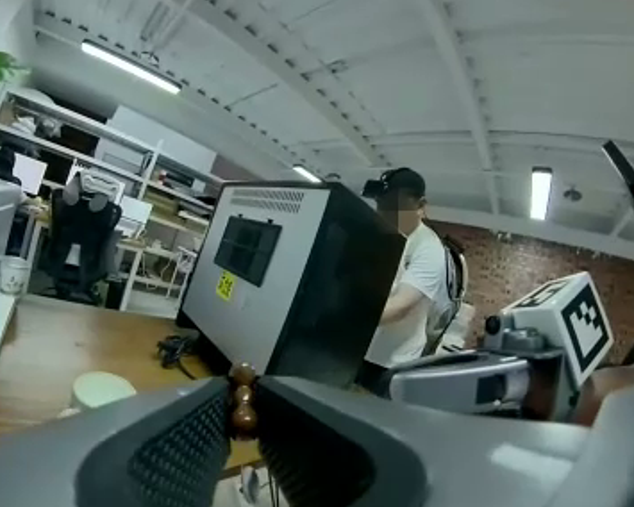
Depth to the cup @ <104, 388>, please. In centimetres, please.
24.7 cm

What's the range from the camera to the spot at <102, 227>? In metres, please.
1.482 m

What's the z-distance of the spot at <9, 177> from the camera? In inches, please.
43.1 in

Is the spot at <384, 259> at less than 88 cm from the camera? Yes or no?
yes

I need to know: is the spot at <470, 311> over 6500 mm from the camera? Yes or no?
no

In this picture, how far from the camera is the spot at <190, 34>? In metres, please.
2.078 m

